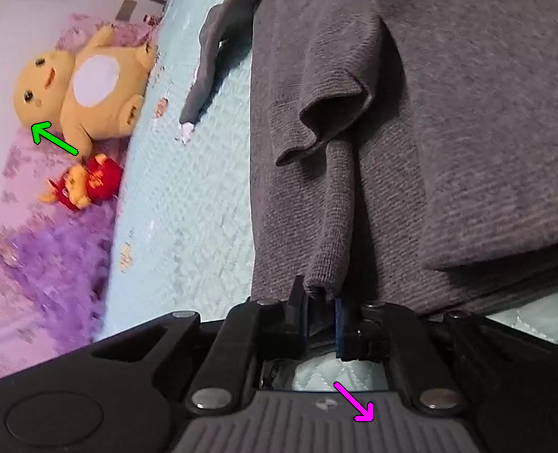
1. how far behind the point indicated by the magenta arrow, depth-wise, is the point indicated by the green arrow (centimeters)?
122.2
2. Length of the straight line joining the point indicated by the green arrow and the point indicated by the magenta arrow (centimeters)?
162.0
